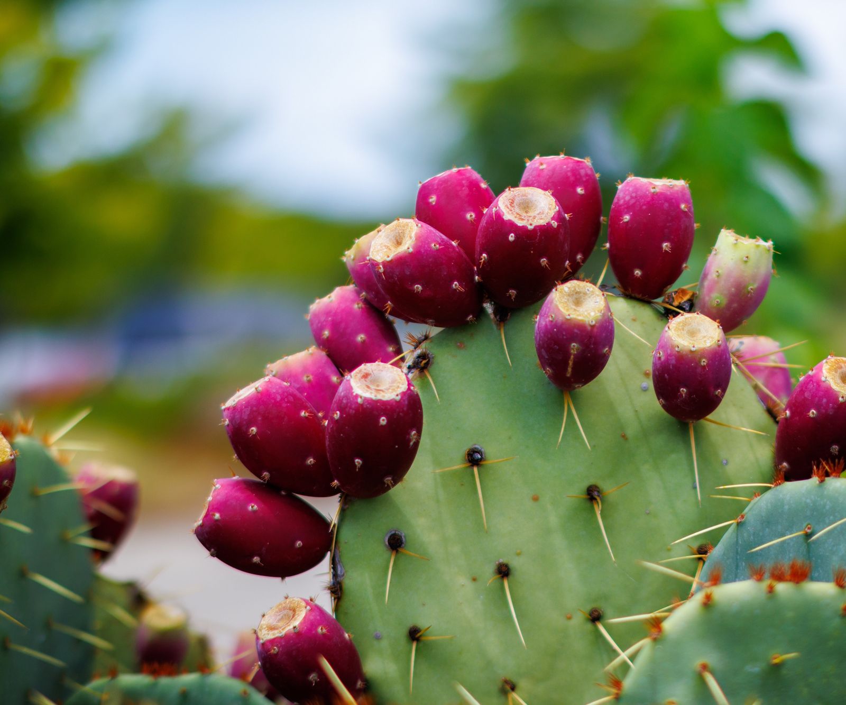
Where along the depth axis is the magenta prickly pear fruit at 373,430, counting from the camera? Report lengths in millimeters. 585mm
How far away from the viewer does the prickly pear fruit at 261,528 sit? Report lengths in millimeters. 624mm
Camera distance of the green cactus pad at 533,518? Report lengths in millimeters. 632mm
